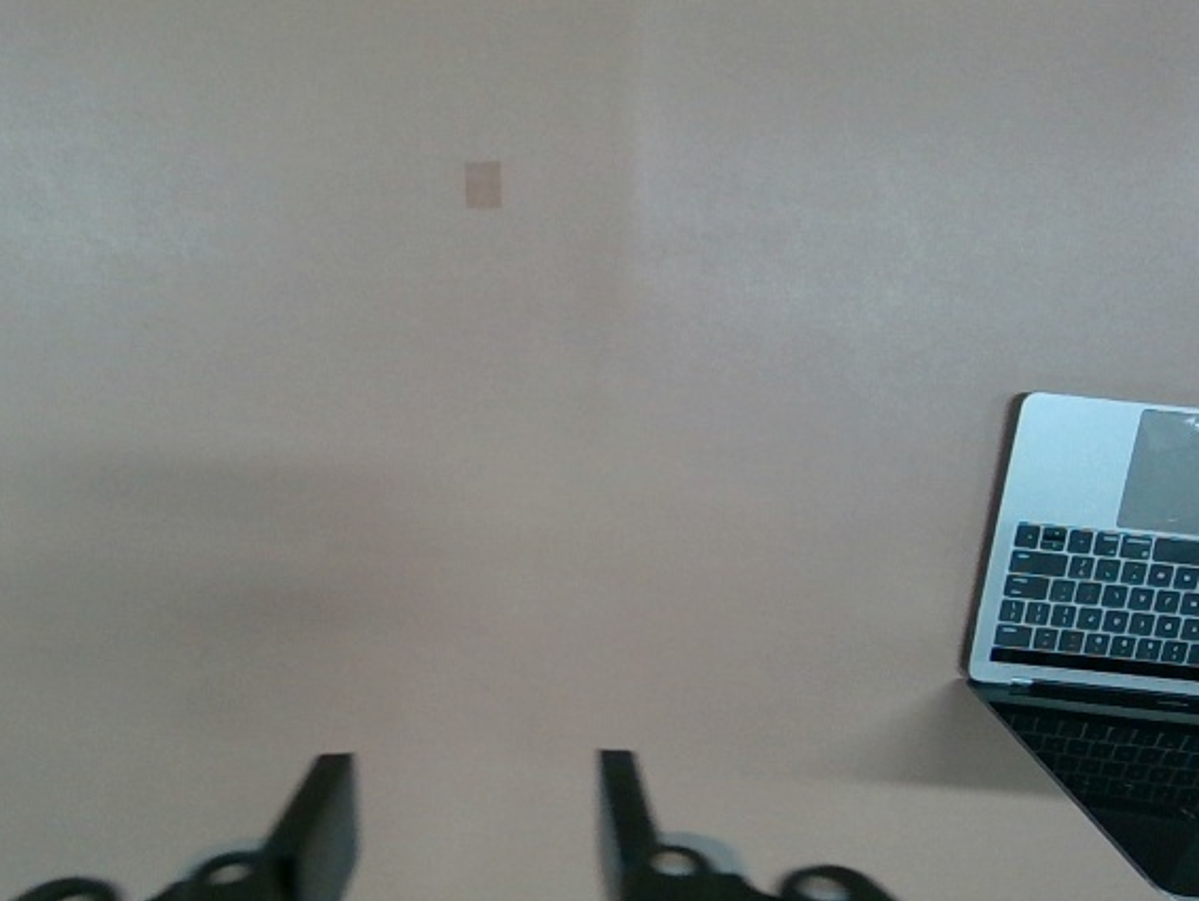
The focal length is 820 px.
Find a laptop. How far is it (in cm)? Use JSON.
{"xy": [1083, 643], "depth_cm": 58.9}
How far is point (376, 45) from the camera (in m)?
0.53
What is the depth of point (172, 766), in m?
0.62
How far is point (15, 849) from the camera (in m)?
0.64
